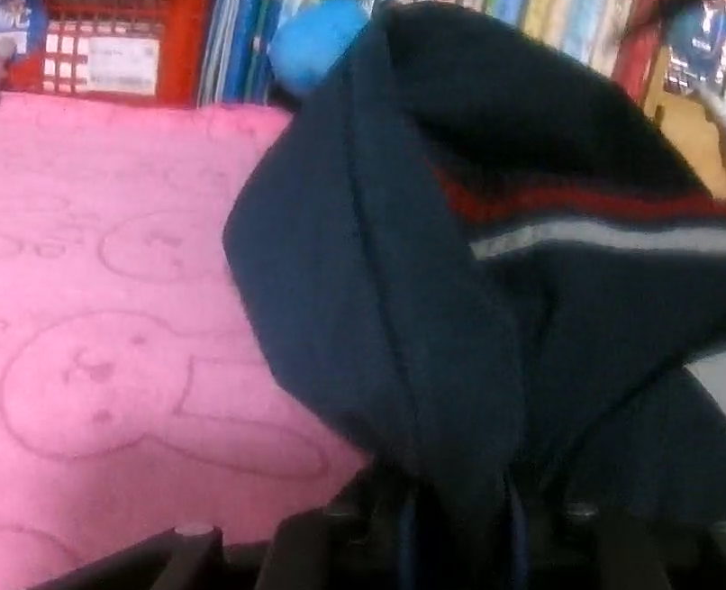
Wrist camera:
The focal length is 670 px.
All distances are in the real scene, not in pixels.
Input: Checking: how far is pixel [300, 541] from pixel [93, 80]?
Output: 47.0 centimetres
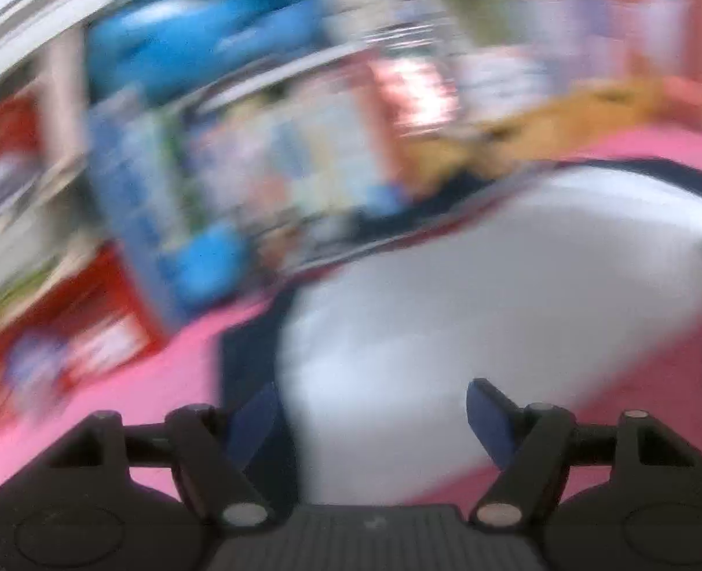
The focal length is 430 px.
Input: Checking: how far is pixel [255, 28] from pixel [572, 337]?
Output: 47.8 centimetres
